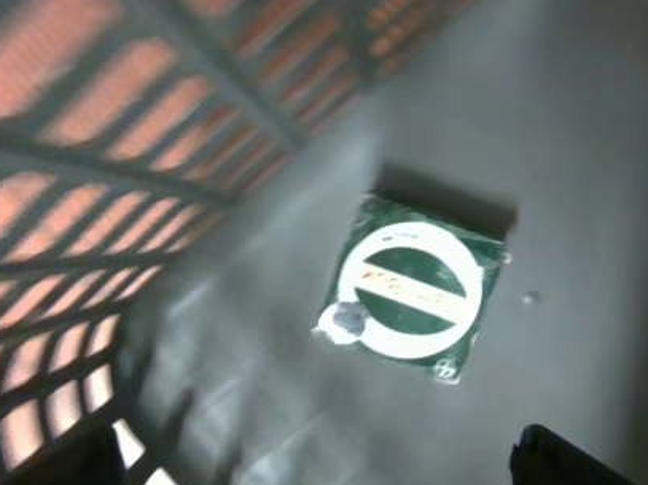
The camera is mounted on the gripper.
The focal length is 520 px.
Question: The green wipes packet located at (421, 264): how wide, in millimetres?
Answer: I'd say 60 mm.

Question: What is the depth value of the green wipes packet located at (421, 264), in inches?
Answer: Around 8.3 in.

